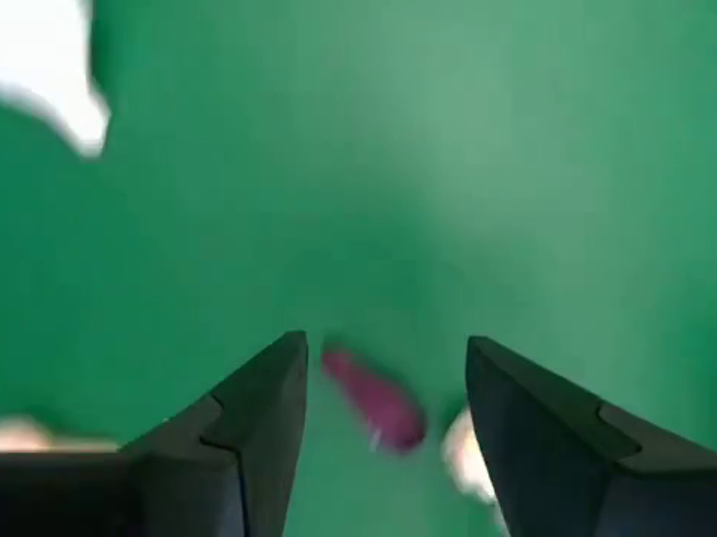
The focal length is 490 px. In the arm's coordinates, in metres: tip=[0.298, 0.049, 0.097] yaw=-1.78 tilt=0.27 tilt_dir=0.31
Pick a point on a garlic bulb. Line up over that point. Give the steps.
Garlic bulb: at (462, 447)
Where the gripper would land: (401, 282)
Error right in the picture ≈ 0.026 m
Error up in the picture ≈ -0.064 m
Picture right, in the arm's axes = (cos(yaw), sin(yaw)) = (cos(-1.78), sin(-1.78)) = (-0.208, -0.978)
Picture up, in the arm's axes = (-sin(yaw), cos(yaw)) = (0.978, -0.208)
Move = error right · picture right + error up · picture up = 0.026 · (-0.208, -0.978) + (-0.064) · (0.978, -0.208) = (-0.068, -0.012) m
Target = tip + move = (0.298, 0.049) + (-0.068, -0.012) = (0.230, 0.037) m
Distance to move = √((-0.068)² + (-0.012)²) = 0.069 m
Lined up to begin with (within 0.02 m)? 0.069 ≥ 0.02, so no
